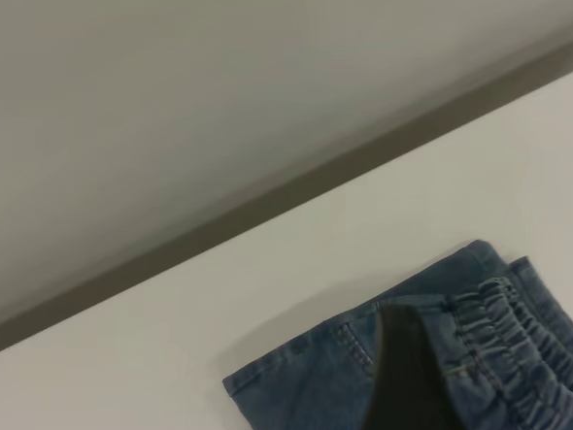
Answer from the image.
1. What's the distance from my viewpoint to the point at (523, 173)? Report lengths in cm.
56.1 cm
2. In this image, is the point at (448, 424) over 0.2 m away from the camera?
no
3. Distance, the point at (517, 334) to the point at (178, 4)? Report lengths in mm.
359 mm
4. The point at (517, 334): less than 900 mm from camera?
yes
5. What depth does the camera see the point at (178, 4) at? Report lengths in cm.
38.3 cm
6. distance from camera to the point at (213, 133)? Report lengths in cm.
52.7 cm
